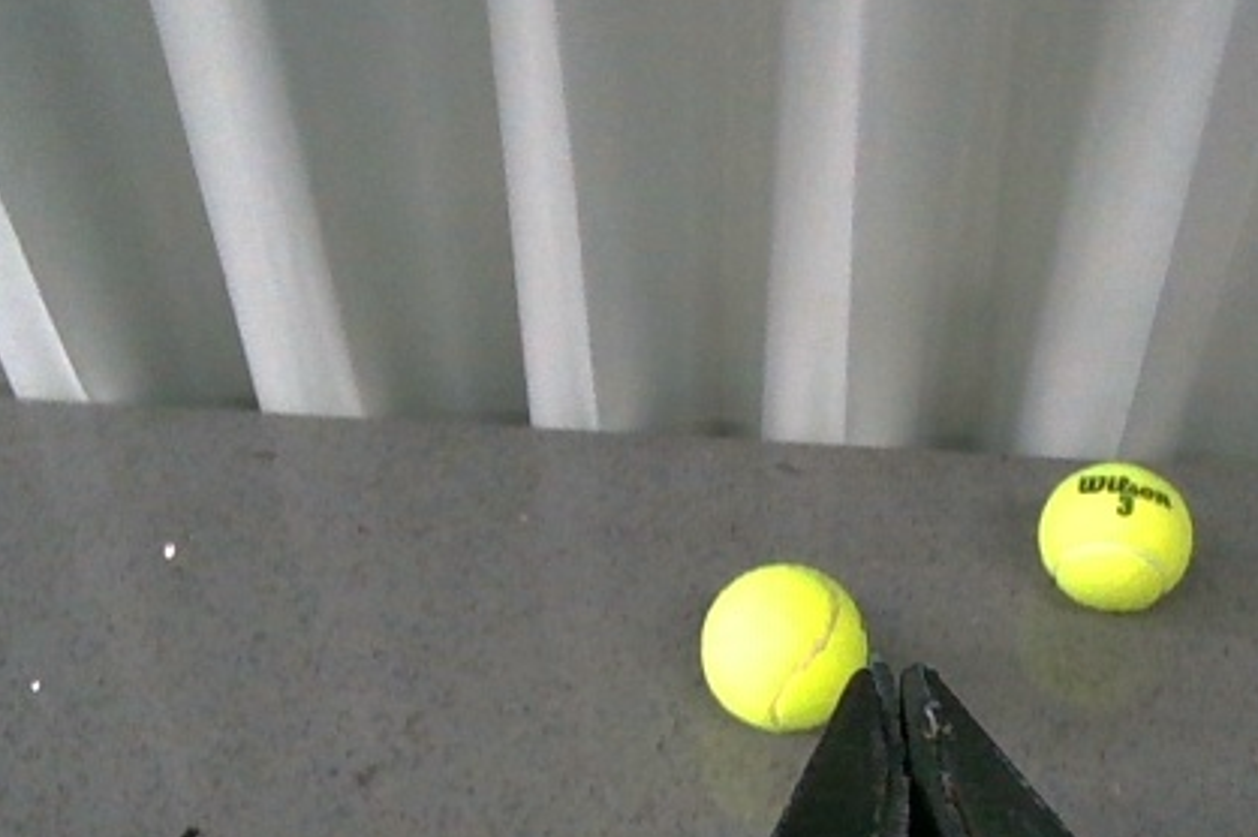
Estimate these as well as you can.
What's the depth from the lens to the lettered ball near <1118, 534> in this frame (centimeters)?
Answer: The camera is 53.4 cm from the lettered ball near <1118, 534>.
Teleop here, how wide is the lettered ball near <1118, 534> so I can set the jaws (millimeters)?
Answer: Roughly 68 mm.
